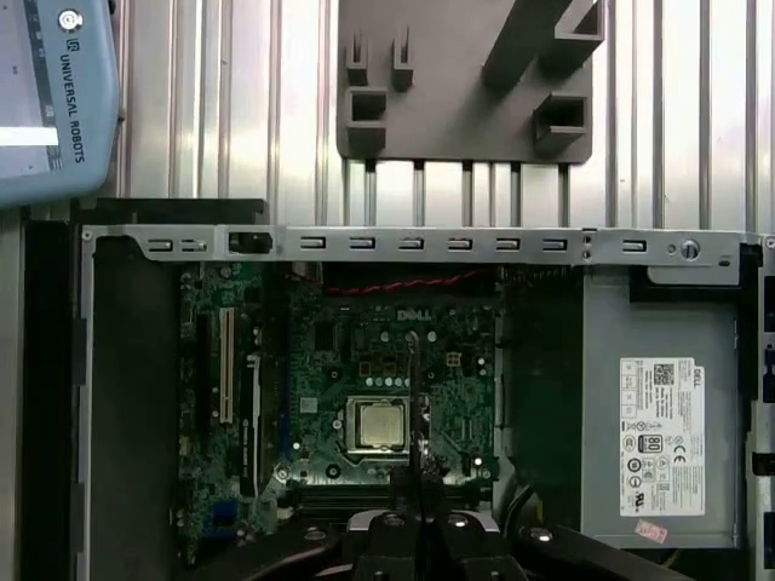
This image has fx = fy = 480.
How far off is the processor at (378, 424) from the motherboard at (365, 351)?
5.6 cm
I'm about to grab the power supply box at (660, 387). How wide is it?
7.9 cm
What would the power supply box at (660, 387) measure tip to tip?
11.9 cm
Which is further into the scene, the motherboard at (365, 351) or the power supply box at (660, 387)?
the motherboard
